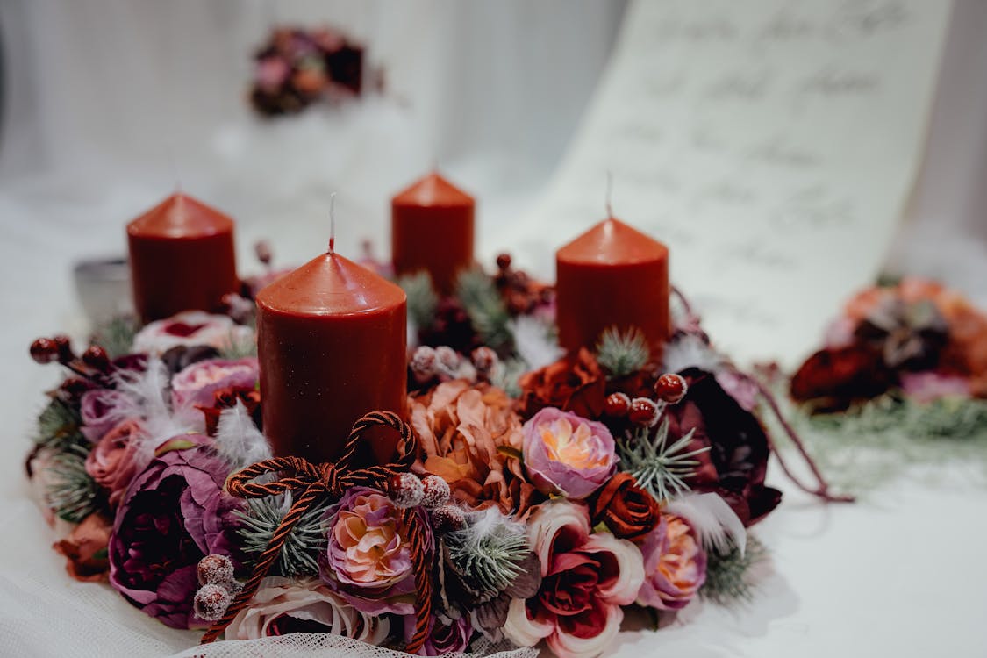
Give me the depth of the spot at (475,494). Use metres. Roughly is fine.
It's about 0.65 m away.
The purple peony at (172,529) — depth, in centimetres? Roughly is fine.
The depth is 64 cm.
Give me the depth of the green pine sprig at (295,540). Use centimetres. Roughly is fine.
It's about 62 cm away.
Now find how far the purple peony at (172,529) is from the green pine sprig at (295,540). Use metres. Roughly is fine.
Roughly 0.06 m in a straight line.
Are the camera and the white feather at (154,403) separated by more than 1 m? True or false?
false
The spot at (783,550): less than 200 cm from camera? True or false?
true
